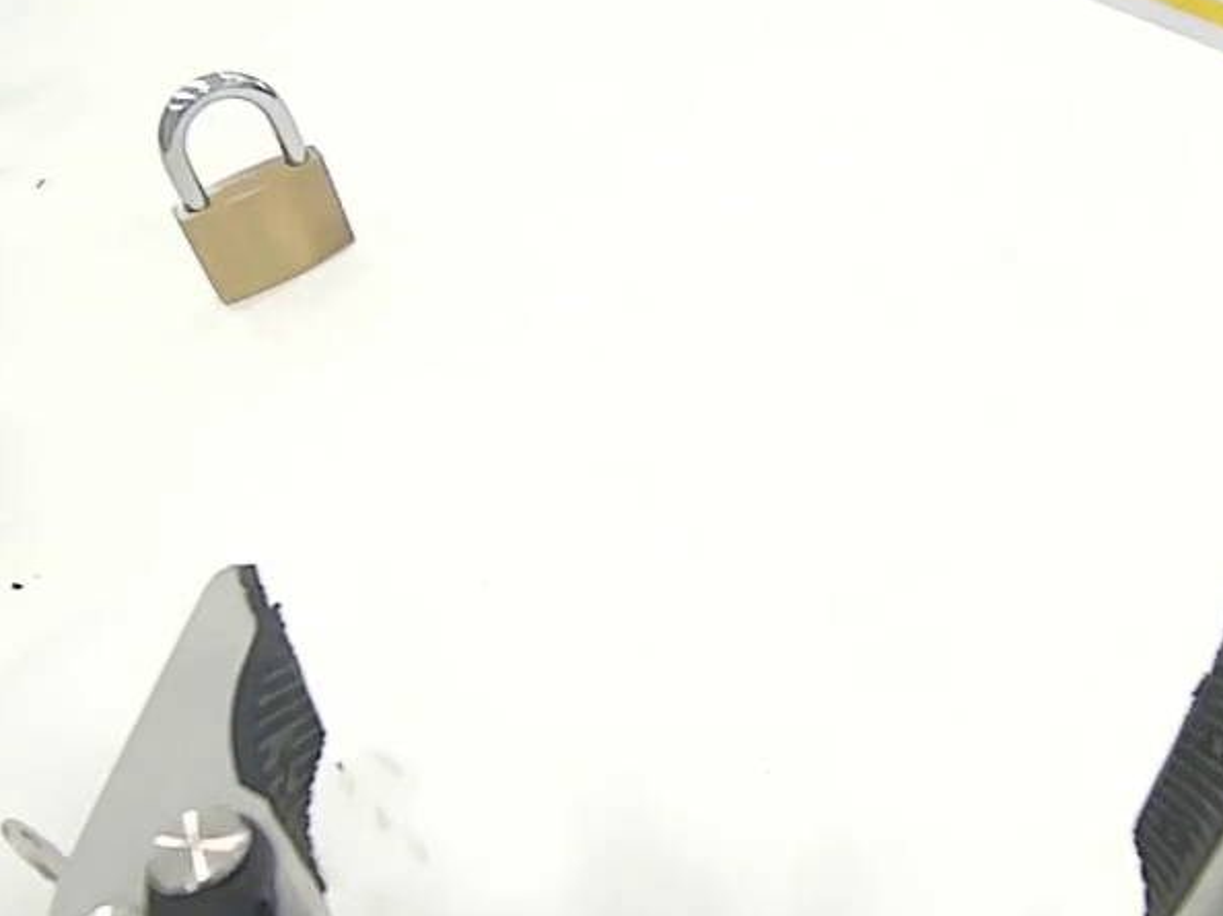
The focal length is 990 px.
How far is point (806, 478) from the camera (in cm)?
25.5
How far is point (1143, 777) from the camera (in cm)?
21.0
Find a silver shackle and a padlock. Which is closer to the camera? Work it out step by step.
Silver shackle: at (198, 95), depth ≈ 25.2 cm
Padlock: at (262, 223), depth ≈ 28.3 cm
Depths: 25.2 < 28.3
Answer: silver shackle
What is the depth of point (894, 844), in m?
0.201
